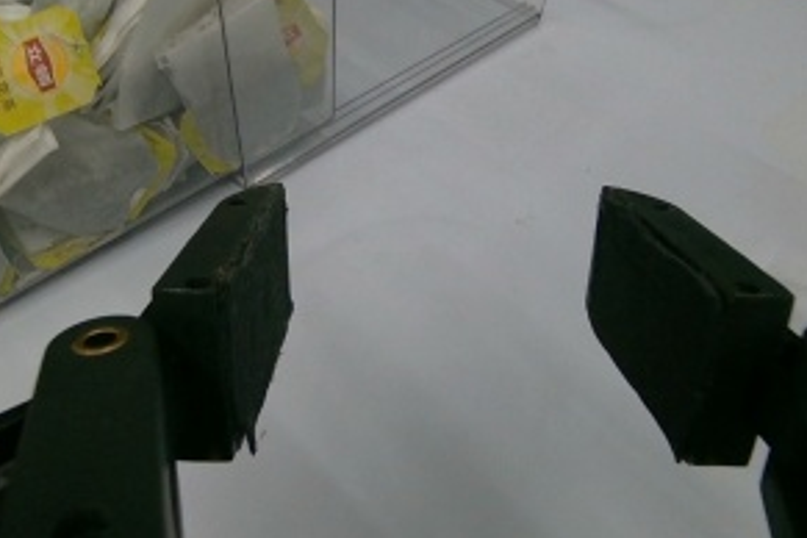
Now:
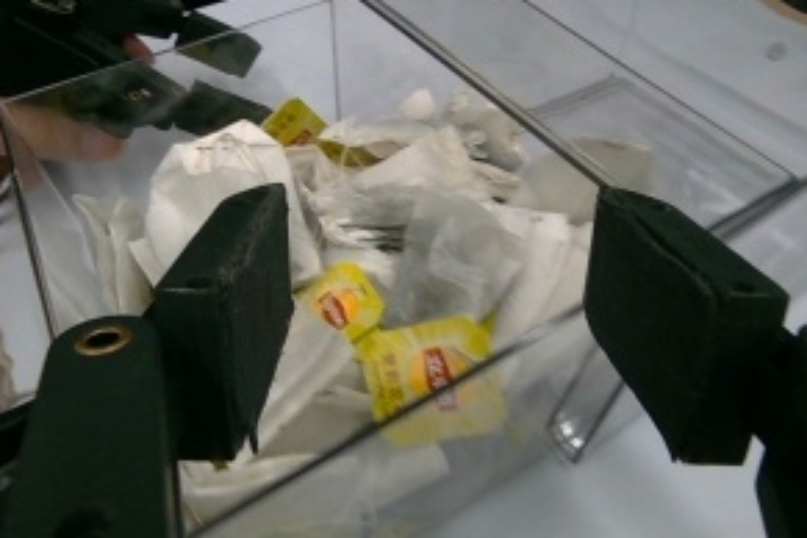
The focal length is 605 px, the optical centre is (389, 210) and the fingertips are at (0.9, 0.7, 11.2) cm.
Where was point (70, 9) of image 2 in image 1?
out of view
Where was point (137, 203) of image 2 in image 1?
out of view
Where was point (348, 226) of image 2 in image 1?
out of view
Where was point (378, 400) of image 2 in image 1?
out of view
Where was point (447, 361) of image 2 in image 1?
[45, 48]
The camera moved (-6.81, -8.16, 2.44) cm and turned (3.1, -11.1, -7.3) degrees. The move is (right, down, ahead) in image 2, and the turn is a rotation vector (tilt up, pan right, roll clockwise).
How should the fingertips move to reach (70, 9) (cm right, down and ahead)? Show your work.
Same point in image 1: out of view, so can't triangulate
Depth ≈ 24.4 cm
Right of the camera ≈ -13.0 cm
Down from the camera ≈ -8.2 cm
From the fingertips = (right, down, depth) - fingertips = (-13.0, -8.2, 24.4) - (0.9, 0.7, 11.2) = (-13.9, -8.9, 13.2) cm
Would closing now pinch that exact spot? no
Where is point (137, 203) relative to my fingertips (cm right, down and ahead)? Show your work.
Same point in image 1: out of view, so can't triangulate
Depth ≈ 21.1 cm
Right of the camera = (x - centre x) * depth / focal length = (137 - 389) * 21.1 / 605 = -8.8 cm
Down from the camera = (y - centre y) * depth / focal length = (203 - 210) * 21.1 / 605 = -0.2 cm
From the fingertips = (right, down, depth) - fingertips = (-8.8, -0.2, 21.1) - (0.9, 0.7, 11.2) = (-9.7, -0.9, 9.9) cm
Would closing now pinch that exact spot? no
